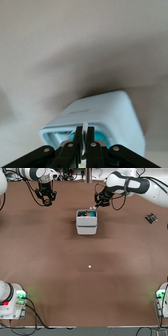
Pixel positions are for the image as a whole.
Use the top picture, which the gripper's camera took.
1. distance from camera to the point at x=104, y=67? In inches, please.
10.6
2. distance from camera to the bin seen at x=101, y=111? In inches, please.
7.9
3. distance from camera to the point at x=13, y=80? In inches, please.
17.5
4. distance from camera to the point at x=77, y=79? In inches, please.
12.4
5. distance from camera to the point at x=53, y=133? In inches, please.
10.1
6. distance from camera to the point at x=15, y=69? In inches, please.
16.5
